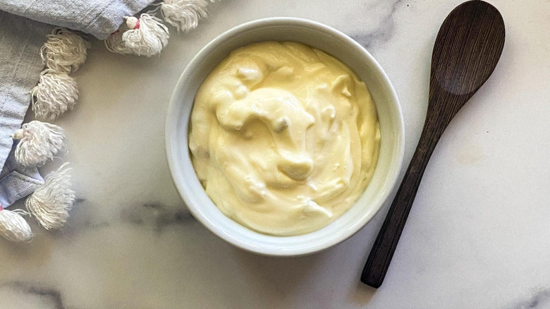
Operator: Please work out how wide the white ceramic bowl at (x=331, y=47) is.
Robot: 107 mm
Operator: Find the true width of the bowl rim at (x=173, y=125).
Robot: 107 mm
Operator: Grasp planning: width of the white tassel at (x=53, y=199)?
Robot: 20 mm
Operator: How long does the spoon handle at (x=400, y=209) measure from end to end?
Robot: 87 mm
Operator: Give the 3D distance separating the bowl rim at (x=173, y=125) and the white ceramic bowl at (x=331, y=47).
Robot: 81 mm
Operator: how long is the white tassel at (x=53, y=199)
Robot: 33 mm
